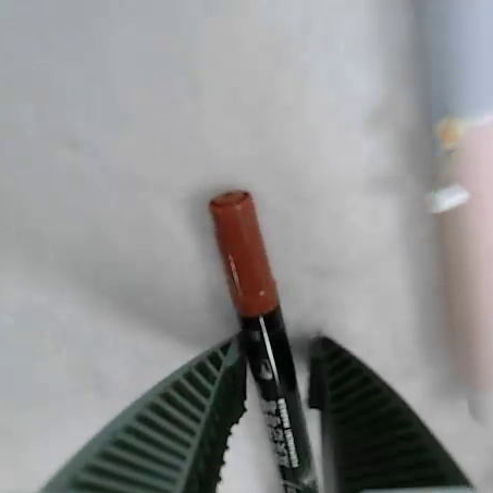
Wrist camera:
The width across the red-brown cap works out to 1.1 cm.
Measured end to end, the red-brown cap is approximately 3.3 cm.
The pink-and-blue pen lies at roughly 11.7 cm from the camera.
